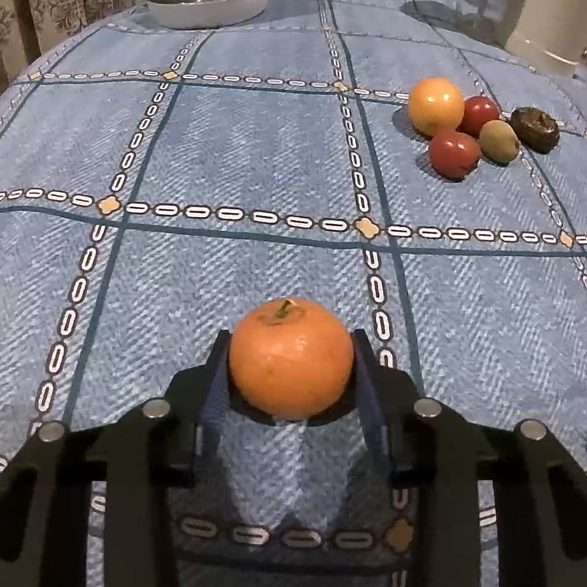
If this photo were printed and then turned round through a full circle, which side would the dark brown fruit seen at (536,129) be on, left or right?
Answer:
right
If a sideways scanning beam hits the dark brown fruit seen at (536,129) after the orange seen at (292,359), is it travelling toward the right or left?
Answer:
right
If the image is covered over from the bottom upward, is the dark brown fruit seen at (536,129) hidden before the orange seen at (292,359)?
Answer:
no
